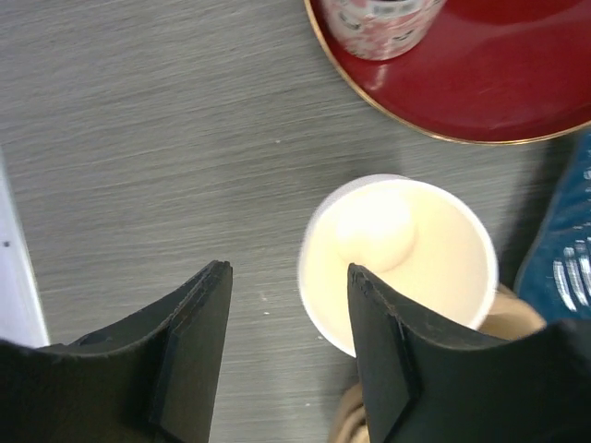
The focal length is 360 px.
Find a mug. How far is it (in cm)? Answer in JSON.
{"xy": [376, 29], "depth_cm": 22.3}
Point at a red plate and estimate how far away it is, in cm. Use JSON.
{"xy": [497, 73], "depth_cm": 28.5}
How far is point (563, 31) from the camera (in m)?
0.274
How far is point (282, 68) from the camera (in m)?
0.310
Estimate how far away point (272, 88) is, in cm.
31.4
